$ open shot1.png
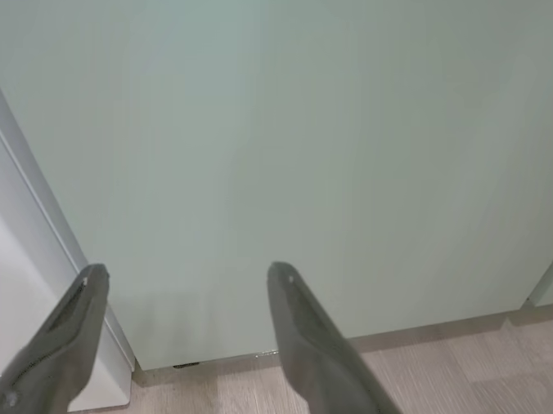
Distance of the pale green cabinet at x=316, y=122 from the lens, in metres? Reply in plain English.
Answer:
Looks like 0.265 m.
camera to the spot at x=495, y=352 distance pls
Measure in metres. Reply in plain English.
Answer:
Roughly 0.548 m from the viewpoint.
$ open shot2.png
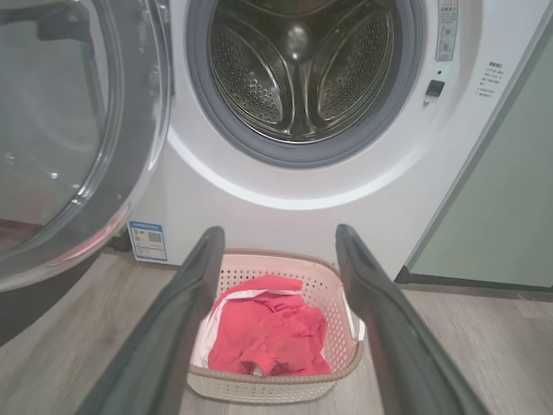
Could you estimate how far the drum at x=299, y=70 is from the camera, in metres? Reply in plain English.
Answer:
0.446 m, roughly.
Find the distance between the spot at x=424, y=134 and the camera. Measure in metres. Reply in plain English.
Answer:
It's roughly 0.471 m from the lens.
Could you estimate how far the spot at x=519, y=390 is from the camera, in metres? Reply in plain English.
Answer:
About 0.544 m.
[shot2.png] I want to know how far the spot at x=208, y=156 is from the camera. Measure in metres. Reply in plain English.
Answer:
Depth: 0.522 m.
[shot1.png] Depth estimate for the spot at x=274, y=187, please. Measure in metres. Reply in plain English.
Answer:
About 0.289 m from the camera.
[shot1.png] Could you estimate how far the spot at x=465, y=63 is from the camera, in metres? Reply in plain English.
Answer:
Its depth is about 0.266 m.
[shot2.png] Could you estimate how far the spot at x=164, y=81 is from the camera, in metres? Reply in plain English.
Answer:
It's roughly 0.292 m from the lens.
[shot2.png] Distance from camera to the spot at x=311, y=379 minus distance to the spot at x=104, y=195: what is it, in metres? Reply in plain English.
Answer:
The spot at x=311, y=379 sits 0.078 m further back.
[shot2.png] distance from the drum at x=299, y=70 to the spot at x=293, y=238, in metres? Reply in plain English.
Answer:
Approximately 0.320 m.
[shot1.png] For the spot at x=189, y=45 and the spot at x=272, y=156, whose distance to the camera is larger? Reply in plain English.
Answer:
The spot at x=272, y=156 sits farther back.
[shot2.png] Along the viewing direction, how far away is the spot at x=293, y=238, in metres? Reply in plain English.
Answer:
The spot at x=293, y=238 sits about 0.600 m away.
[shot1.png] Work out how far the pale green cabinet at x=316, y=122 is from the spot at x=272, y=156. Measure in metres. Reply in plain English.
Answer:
That's roughly 0.033 m.
